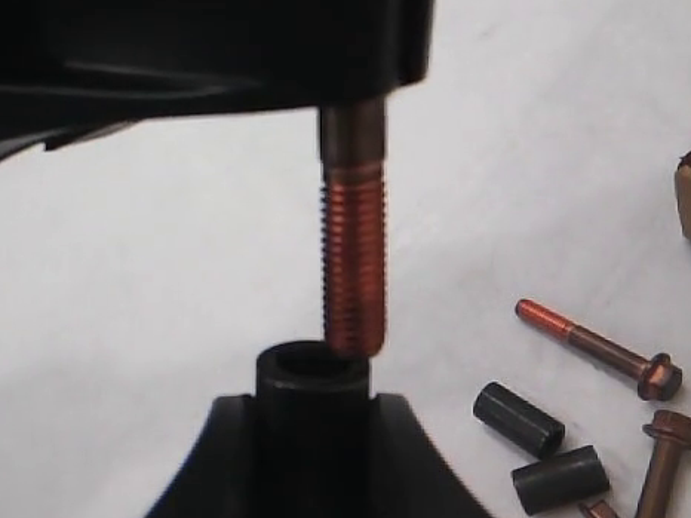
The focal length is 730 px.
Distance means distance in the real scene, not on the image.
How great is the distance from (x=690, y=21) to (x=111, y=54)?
392 millimetres

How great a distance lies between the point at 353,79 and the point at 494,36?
0.397 meters

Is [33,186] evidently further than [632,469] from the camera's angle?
Yes

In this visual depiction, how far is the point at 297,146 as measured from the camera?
0.462 metres

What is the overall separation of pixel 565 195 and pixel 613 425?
4.59 inches

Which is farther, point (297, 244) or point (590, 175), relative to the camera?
point (297, 244)

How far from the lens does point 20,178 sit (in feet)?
1.885

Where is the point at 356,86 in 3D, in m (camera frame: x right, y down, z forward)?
(0.001, -0.019, 0.078)

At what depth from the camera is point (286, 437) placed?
0.341 feet

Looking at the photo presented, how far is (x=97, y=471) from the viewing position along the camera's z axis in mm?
394

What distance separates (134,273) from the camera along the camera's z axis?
18.19 inches

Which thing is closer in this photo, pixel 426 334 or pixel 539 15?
pixel 426 334

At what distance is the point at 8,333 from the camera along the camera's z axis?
18.95 inches

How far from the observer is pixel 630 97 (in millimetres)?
382

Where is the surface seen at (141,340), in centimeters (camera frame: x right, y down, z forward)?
(-12.1, 4.9, 42.9)

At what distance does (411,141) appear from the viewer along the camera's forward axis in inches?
16.77

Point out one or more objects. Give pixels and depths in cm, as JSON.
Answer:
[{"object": "bolt", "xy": [355, 260], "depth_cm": 9.2}]

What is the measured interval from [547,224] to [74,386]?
0.286 meters
